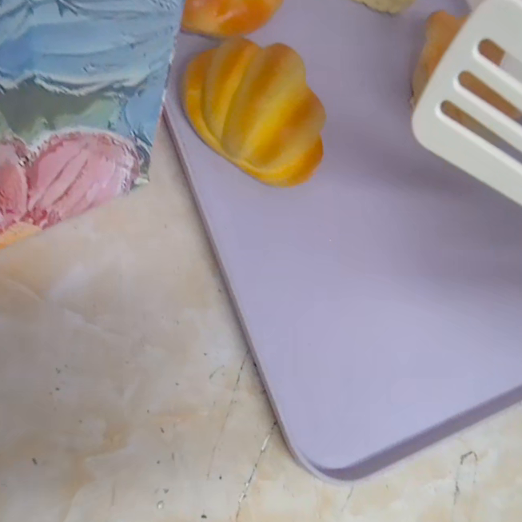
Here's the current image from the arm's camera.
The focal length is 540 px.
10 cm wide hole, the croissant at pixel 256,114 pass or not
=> Yes.
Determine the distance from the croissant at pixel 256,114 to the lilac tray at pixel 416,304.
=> Approx. 14 cm.
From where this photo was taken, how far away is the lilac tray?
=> Approx. 34 cm.
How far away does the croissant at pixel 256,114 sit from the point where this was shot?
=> Approx. 30 cm.
